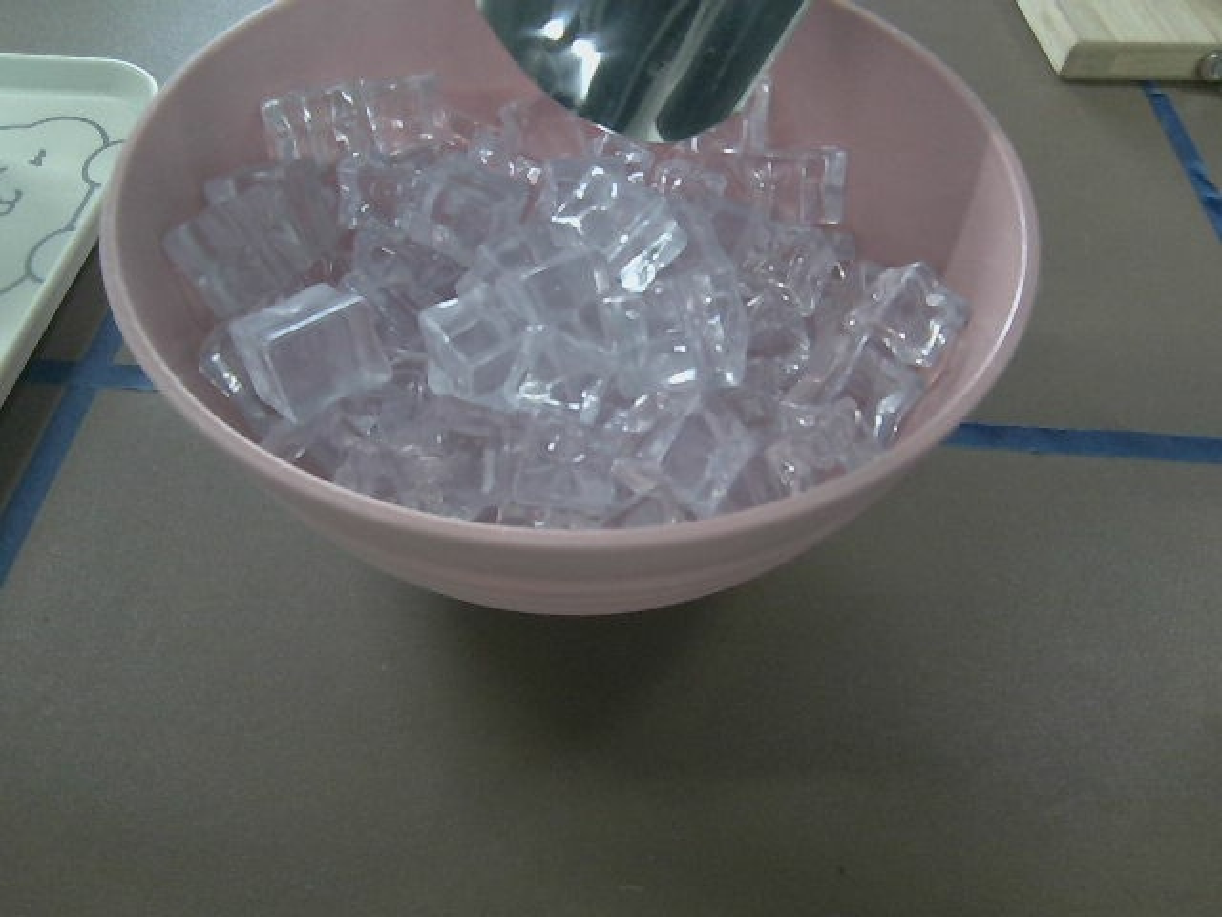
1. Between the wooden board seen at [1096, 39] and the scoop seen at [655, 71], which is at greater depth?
the wooden board
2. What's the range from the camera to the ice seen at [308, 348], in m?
0.184 m
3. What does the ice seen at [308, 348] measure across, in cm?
2.8 cm
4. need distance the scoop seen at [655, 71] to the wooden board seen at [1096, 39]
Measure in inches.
11.4 in
